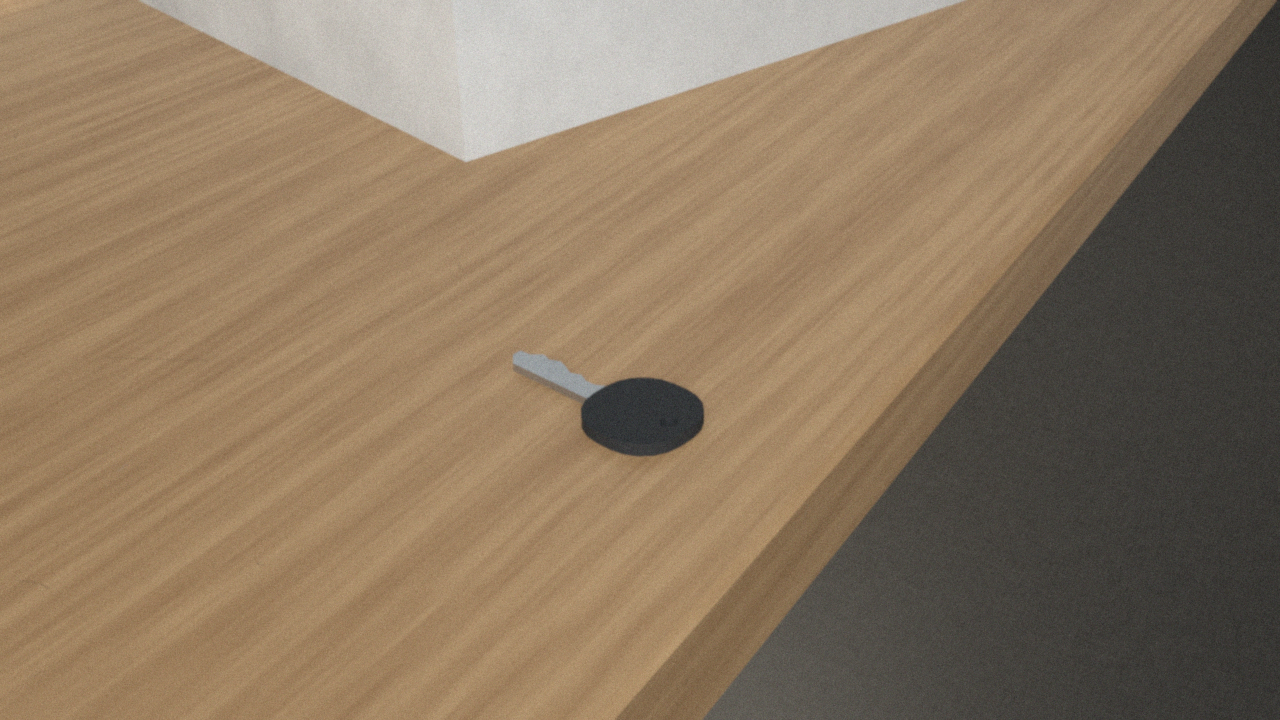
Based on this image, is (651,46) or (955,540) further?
(955,540)

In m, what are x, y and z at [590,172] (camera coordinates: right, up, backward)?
(-0.015, 0.058, -0.434)

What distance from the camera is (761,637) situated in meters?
0.29

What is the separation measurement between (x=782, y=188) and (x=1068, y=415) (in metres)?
1.28

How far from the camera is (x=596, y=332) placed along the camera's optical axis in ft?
1.14

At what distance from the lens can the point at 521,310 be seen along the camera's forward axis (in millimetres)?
357

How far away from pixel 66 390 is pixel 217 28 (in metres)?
0.27

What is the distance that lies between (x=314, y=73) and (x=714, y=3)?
5.74 inches

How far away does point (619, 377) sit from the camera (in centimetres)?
32.8

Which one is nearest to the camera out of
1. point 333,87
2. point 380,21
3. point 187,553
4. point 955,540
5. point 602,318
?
point 187,553

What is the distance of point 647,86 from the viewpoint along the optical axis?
482 millimetres

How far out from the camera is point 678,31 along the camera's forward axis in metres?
0.48

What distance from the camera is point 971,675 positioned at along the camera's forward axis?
1.25 m

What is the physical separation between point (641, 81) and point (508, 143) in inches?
2.28

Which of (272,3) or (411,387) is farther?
(272,3)

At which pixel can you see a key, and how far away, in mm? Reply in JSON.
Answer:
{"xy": [623, 407], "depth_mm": 311}

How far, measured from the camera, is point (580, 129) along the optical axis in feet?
1.52

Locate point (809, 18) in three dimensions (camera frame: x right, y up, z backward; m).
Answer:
(0.064, 0.129, -0.524)
